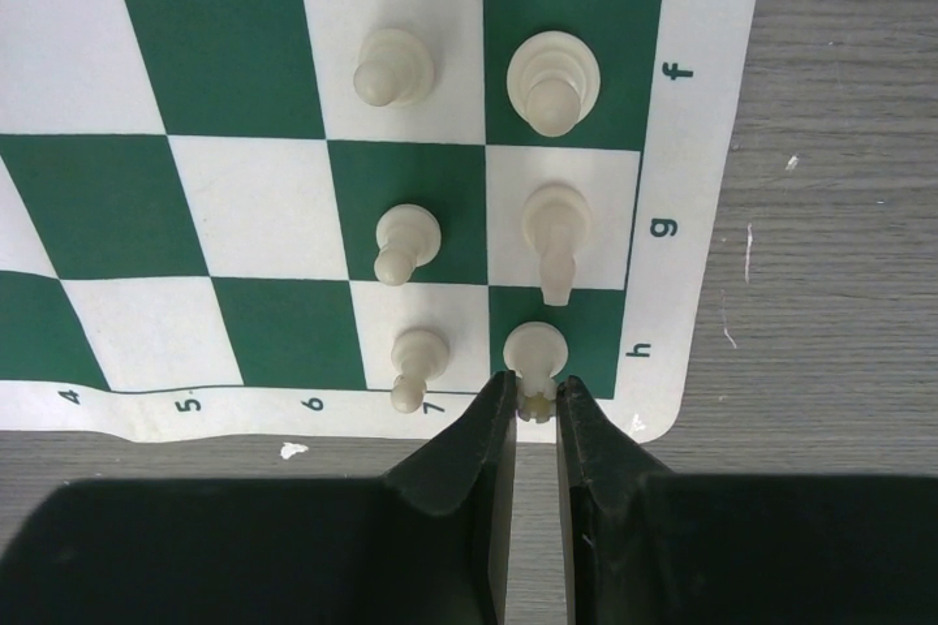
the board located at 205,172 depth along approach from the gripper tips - 0.031 m
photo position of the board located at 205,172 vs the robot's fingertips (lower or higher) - higher
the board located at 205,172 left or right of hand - left
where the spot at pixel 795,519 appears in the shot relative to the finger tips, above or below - below
